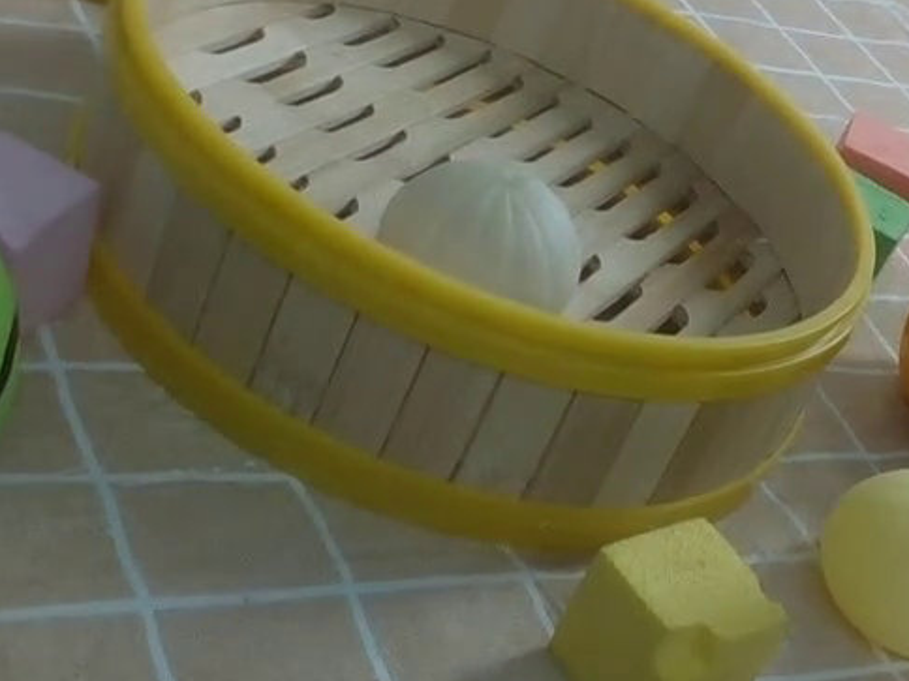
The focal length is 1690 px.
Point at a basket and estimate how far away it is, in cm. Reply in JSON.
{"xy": [359, 38], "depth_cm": 54.7}
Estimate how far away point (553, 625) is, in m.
0.41
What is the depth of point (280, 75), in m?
0.51
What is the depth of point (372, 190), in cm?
47.8
